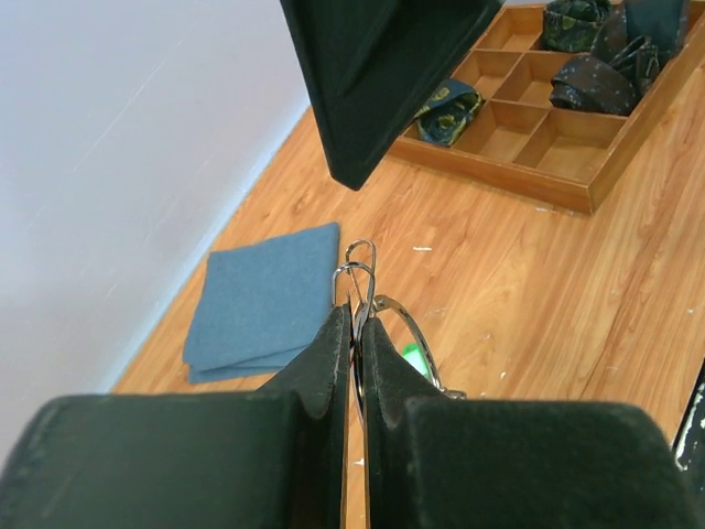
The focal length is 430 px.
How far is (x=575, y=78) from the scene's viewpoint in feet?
1.432

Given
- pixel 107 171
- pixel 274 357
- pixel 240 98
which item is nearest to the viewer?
pixel 274 357

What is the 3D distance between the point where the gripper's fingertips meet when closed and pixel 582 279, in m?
0.347

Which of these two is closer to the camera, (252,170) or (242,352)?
(242,352)

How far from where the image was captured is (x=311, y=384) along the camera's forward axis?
8.4cm

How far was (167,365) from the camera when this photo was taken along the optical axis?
2.222 feet

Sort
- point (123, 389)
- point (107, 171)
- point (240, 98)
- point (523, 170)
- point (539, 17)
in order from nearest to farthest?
point (523, 170)
point (539, 17)
point (107, 171)
point (123, 389)
point (240, 98)

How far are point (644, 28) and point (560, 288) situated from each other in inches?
11.26

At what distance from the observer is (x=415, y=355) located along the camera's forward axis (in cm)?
46.5

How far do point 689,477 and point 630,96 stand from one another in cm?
34.8

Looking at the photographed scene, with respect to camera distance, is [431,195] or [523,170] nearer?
[523,170]

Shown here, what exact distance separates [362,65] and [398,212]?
45.6cm

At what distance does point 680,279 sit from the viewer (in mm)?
375

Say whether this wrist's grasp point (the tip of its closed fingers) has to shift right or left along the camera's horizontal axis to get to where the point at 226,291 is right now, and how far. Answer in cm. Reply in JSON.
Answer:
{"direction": "left", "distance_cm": 20.2}

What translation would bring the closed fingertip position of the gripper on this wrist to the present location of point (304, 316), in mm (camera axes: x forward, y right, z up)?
(409, -70, -44)

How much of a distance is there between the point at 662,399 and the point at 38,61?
0.804 meters

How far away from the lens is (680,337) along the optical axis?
13.94 inches

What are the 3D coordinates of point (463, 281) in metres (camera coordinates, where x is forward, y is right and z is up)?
(0.484, 0.117, -0.015)

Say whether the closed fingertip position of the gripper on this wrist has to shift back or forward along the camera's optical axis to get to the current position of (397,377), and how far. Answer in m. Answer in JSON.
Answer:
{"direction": "back", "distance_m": 0.062}

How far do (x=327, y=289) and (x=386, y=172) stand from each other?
20.3 centimetres

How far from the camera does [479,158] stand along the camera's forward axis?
1.643 feet

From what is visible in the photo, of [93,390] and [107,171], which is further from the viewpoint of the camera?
[93,390]

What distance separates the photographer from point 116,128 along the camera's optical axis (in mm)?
650

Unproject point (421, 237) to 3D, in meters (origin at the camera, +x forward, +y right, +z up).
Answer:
(0.546, 0.078, 0.039)

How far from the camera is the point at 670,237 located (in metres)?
0.396

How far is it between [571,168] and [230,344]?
1.596ft

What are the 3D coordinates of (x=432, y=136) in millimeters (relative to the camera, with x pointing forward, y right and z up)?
(558, 95, 172)
